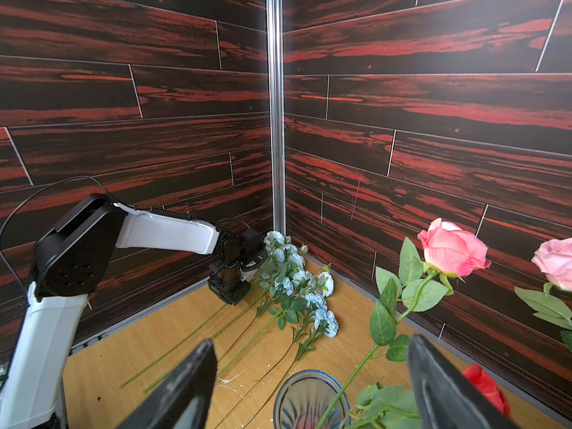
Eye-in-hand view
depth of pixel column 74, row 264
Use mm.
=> About 361 millimetres.
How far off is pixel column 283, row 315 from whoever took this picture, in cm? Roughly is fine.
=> About 71 centimetres.
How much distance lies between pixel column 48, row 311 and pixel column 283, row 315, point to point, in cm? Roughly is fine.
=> About 50 centimetres.
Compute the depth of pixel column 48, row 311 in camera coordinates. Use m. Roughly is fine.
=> About 0.37 metres.
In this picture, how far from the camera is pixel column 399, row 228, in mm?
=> About 636 millimetres.
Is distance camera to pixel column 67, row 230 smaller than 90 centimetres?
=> Yes.
